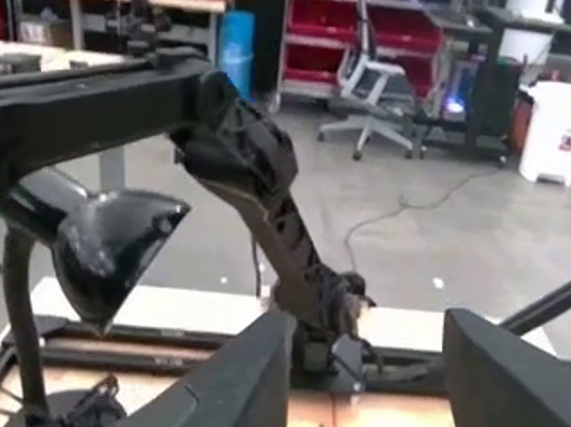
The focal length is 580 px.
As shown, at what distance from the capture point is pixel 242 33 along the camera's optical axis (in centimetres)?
401.5

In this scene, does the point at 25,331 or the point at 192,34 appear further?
the point at 192,34

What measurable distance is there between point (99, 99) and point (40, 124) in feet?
0.123

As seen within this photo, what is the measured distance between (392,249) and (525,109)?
171.3 cm

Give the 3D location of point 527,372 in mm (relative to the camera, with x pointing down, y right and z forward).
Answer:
(21, 32, 75)

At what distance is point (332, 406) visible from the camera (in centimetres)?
68.5

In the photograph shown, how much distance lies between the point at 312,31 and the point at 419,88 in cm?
83.4

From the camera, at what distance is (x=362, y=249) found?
2758 mm

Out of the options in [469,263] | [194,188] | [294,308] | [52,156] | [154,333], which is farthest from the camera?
[194,188]

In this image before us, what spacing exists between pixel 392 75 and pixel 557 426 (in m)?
3.763

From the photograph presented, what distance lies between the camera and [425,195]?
3.380 metres

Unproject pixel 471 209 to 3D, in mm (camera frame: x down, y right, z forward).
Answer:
(-20, 1074, 3283)

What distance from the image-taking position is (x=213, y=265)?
100.21 inches

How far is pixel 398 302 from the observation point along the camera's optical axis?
2.376 meters

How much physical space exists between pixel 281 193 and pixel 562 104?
3548 millimetres

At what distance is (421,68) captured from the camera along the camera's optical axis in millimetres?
3940

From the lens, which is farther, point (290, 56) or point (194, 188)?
point (290, 56)

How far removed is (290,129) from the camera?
4.217m

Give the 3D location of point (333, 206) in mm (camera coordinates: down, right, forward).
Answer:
(-37, 266, 3138)

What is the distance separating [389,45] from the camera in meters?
3.866

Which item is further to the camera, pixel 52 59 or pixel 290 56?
pixel 290 56

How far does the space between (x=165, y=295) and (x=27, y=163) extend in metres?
0.593

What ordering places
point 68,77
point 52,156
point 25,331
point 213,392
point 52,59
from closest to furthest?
point 213,392
point 52,156
point 68,77
point 25,331
point 52,59
